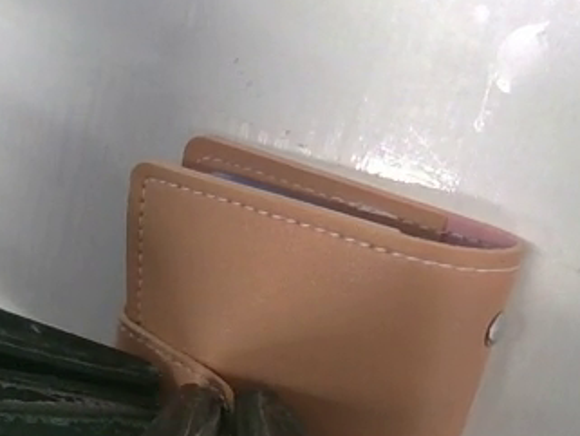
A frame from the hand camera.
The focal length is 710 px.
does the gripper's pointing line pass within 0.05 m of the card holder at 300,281 yes
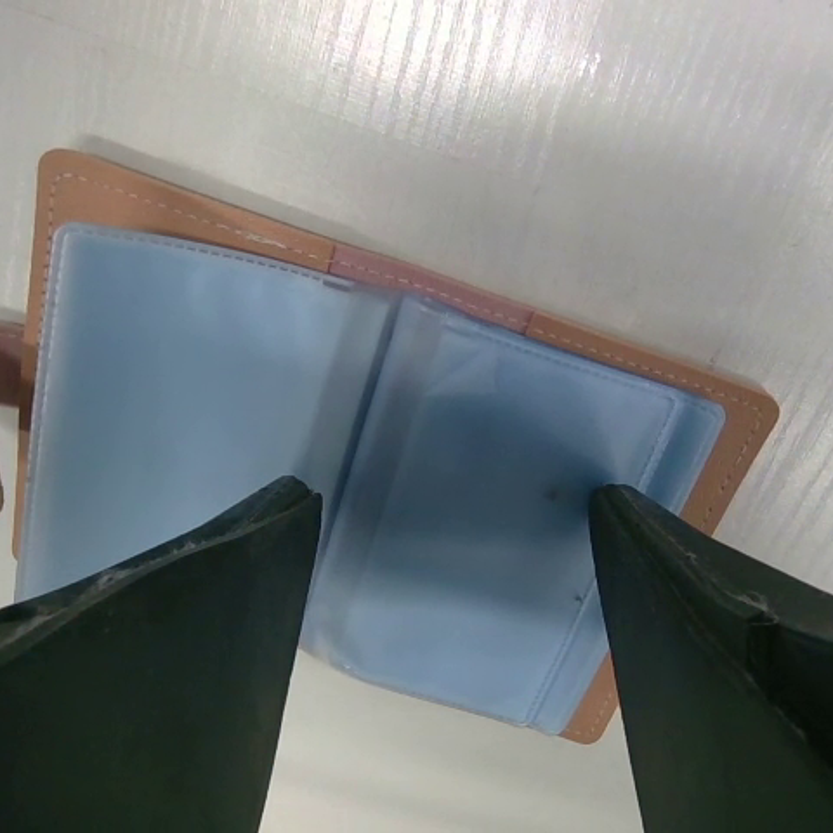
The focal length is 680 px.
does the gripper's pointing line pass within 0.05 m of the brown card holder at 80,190 no
